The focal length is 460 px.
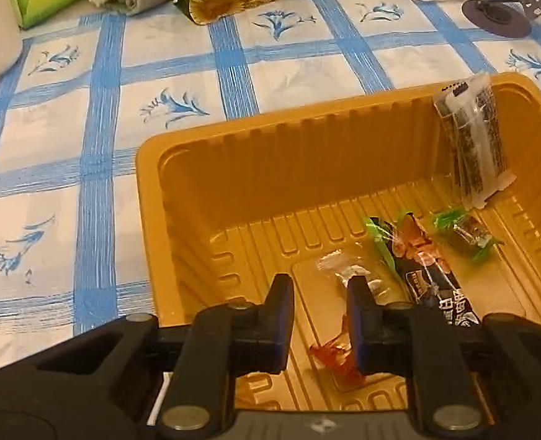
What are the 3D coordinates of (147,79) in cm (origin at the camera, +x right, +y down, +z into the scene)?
(-11.4, -12.5, 39.7)

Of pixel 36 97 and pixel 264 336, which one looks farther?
pixel 36 97

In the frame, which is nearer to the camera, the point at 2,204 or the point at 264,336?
the point at 264,336

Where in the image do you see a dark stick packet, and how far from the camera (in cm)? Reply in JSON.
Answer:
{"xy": [477, 139], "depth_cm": 27.2}

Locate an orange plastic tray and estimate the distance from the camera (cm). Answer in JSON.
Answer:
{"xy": [272, 126], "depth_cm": 26.4}

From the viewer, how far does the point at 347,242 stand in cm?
29.2

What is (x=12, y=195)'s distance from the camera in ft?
1.053

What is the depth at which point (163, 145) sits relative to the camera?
0.839 feet

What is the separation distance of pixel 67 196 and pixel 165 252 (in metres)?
0.149

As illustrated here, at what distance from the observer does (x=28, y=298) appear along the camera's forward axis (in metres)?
0.272

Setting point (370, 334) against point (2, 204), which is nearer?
point (370, 334)

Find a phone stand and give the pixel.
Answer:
(517, 2)

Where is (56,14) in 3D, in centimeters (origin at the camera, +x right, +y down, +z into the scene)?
(-26.9, -24.1, 48.4)

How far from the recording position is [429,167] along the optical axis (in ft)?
1.025

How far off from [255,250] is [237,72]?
18.5 centimetres

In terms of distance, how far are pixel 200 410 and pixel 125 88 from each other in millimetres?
374

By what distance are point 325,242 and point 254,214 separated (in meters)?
0.049

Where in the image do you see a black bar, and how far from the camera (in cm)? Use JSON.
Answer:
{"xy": [433, 288], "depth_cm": 24.3}

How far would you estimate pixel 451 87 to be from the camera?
10.49 inches

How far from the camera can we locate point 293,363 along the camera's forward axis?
247 millimetres

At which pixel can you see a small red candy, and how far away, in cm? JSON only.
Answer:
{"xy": [334, 353], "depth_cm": 23.3}

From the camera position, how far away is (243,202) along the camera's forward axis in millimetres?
291
